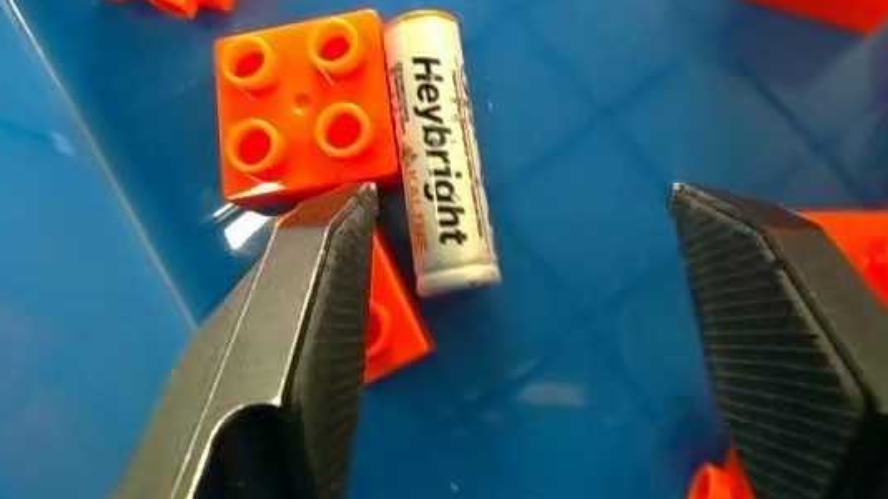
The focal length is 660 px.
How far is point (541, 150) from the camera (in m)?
0.13
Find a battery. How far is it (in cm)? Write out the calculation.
Pixel: (441, 152)
Edge pixels: (418, 12), (459, 290)
Size in the image = sqrt((459 - 418)^2 + (290 - 12)^2) = 281 px
Physical size ≈ 5.5 cm
Distance from the camera = focal length * physical size / size in the image = 660 * 5.5 / 281 = 12.9 cm
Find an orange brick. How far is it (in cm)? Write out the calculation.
Pixel: (303, 105)
Edge pixels: (217, 120), (389, 101)
Size in the image = sqrt((389 - 217)^2 + (120 - 101)^2) = 173 px
Physical size ≈ 3.3 cm
Distance from the camera = focal length * physical size / size in the image = 660 * 3.3 / 173 = 12.6 cm
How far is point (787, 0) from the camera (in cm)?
12.9
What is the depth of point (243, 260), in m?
0.13
